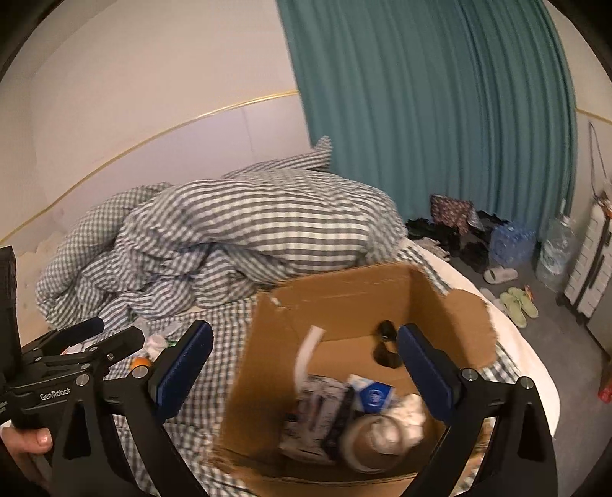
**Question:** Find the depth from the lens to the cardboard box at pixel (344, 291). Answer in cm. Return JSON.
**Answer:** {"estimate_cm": 36.6}

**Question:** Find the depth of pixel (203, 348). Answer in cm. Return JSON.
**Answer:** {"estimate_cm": 10.0}

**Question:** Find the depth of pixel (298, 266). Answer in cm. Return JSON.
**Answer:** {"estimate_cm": 39.0}

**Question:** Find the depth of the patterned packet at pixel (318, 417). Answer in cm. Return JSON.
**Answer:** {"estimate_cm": 24.9}

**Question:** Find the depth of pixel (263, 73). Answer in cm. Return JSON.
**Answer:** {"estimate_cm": 102.0}

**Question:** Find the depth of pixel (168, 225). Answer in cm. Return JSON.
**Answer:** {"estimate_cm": 46.6}

